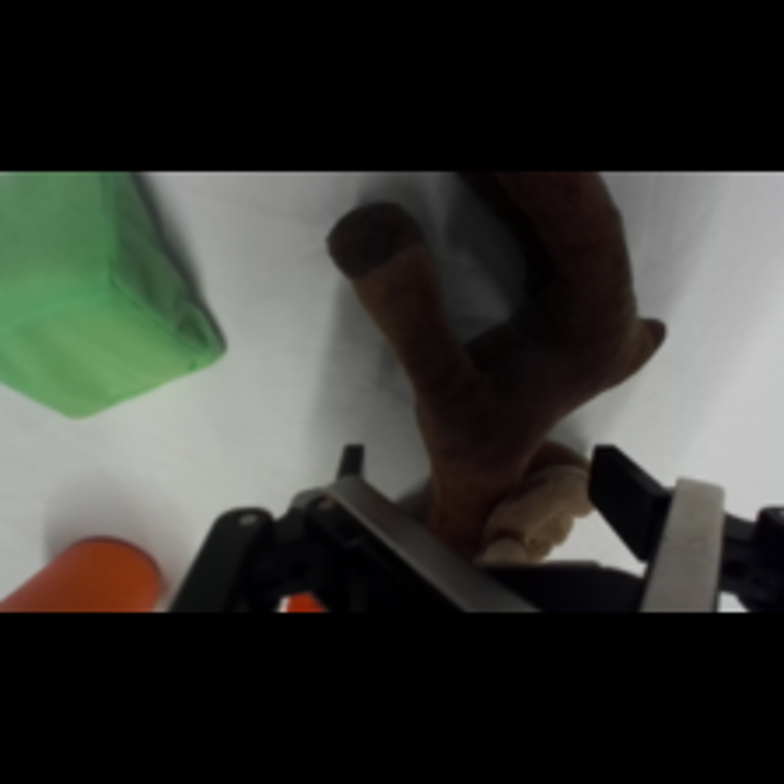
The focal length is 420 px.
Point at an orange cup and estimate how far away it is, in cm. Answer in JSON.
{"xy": [96, 575], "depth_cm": 20.8}
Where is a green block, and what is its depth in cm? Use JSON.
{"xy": [96, 316], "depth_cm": 15.2}
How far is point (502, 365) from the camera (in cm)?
16.9
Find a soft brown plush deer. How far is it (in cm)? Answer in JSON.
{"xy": [488, 407], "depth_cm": 16.4}
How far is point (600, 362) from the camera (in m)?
0.164
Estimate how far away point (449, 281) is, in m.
0.193
